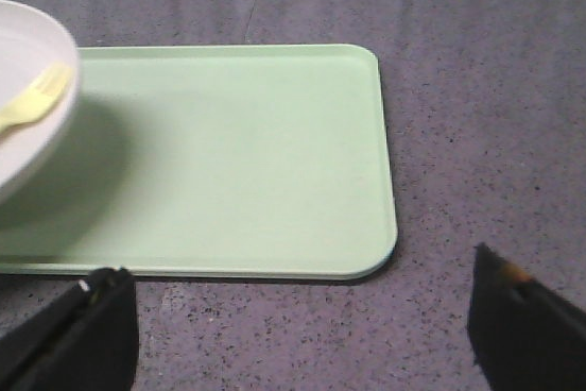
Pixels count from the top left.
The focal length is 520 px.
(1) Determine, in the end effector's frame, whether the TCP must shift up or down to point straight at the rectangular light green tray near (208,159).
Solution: Move the gripper down.
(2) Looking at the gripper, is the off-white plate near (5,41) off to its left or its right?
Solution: I'm going with left.
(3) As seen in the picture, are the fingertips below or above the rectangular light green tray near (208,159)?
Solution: The fingertips appear below the rectangular light green tray near (208,159) in the picture.
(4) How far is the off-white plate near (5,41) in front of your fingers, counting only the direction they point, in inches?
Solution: The off-white plate near (5,41): 12.0 inches.
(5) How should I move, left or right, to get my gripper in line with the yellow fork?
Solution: Should be left.
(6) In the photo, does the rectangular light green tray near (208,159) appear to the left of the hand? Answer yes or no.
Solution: Yes.
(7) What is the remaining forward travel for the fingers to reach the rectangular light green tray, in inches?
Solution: Looks like 10.4 inches.
